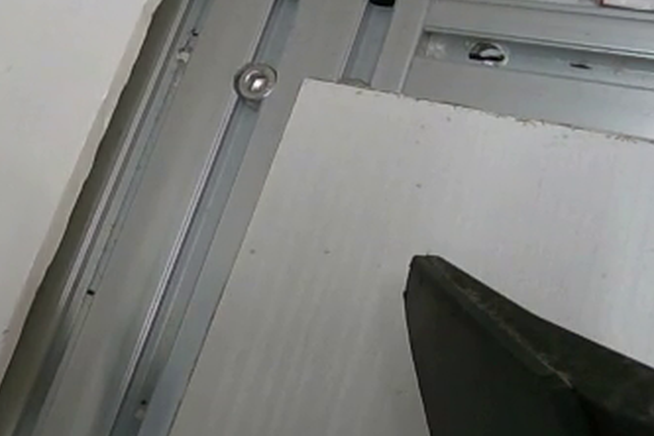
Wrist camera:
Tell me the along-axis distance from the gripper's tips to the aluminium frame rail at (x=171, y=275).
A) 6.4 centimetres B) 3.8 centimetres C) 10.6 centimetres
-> B
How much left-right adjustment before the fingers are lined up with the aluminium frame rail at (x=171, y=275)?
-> Left 0.7 centimetres.
